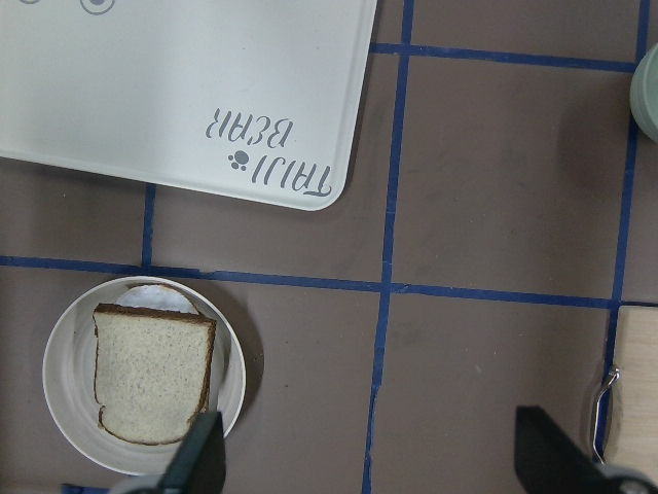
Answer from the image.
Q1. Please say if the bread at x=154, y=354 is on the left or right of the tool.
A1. Left

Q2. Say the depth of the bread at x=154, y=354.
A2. 44.7 cm

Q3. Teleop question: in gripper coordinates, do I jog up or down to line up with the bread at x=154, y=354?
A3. Down

